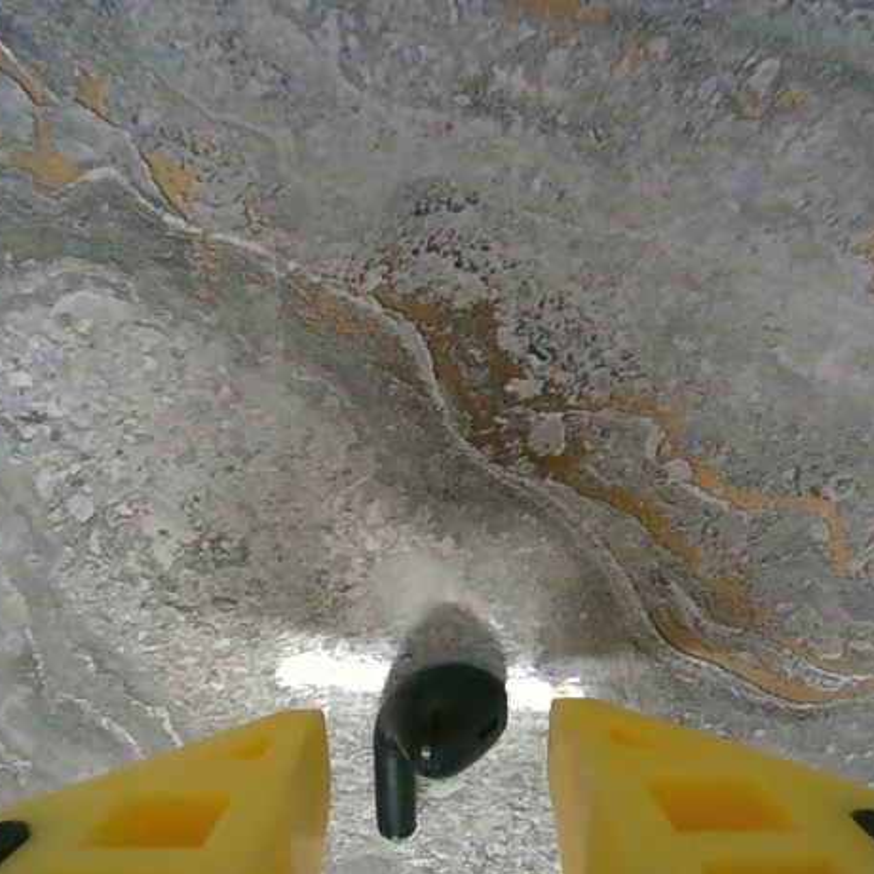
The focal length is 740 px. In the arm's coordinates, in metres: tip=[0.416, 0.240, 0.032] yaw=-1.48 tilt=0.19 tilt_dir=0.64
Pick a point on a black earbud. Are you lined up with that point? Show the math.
Black earbud: pixel (437, 713)
Spot straight below the gripper: (442, 706)
Offset right in the image ≈ -0.001 m
Offset up in the image ≈ -0.001 m
Image right, in the arm's axes = (cos(yaw), sin(yaw)) = (cos(-1.48), sin(-1.48)) = (0.091, -0.996)
Image up, in the arm's axes = (-sin(yaw), cos(yaw)) = (0.996, 0.091)
Move = offset right × image right + offset up × image up = -0.001 × (0.091, -0.996) + (-0.001) × (0.996, 0.091) = (-0.001, 0.001) m
Target = tip + move = (0.416, 0.240) + (-0.001, 0.001) = (0.415, 0.241) m
Length of the move = √((-0.001)² + 0.001²) = 0.001 m
Lined up (within 0.02 m)? 0.001 < 0.02, so yes
